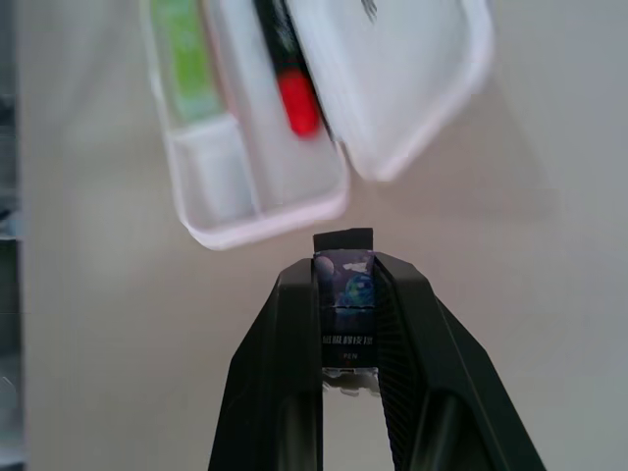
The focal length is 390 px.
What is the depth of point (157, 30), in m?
0.246
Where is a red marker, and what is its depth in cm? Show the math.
Pixel: (299, 100)
Opposite edges: (275, 71), (304, 61)
Size in pixels = sqrt((304 - 275)^2 + (71 - 61)^2) = 31 px
Actual size: about 1.8 cm
Depth = focal length * actual size / size in pixels = 390 * 1.8 / 31 = 22.6 cm
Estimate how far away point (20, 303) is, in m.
0.215
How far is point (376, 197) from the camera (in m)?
0.211
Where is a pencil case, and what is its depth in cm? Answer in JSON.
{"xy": [267, 183], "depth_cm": 21.8}
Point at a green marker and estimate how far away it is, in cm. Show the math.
Pixel: (194, 95)
Opposite edges: (164, 63), (209, 52)
Size in pixels = sqrt((209 - 164)^2 + (63 - 52)^2) = 46 px
Actual size: about 2.9 cm
Depth = focal length * actual size / size in pixels = 390 * 2.9 / 46 = 24.6 cm
